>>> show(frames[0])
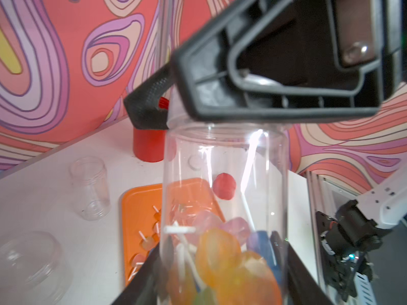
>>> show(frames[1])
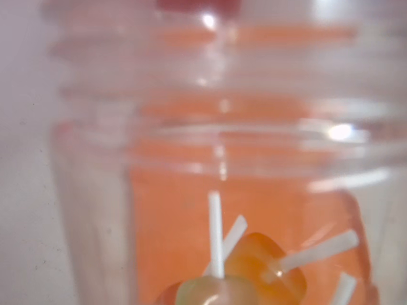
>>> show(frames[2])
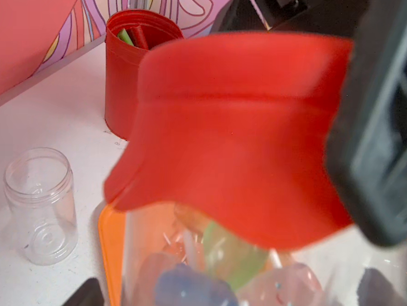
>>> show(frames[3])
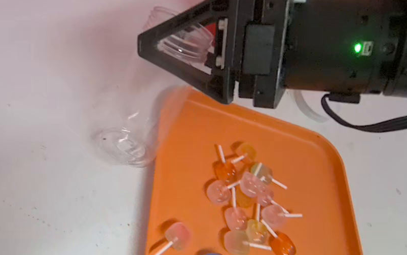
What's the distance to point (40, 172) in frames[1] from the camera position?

26.8 centimetres

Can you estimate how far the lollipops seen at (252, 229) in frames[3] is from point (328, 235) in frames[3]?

9.3 centimetres

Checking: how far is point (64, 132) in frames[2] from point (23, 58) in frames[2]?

16.2 centimetres

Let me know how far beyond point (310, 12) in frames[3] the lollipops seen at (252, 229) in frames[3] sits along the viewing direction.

11.3 centimetres

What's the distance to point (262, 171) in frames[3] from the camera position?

38.5 centimetres

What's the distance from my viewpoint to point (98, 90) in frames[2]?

54.2 centimetres

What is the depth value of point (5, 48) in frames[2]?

48.2 centimetres

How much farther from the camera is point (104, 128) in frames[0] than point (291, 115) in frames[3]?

12.4 centimetres

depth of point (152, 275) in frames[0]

7.0 centimetres

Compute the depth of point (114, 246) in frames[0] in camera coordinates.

33.6 centimetres

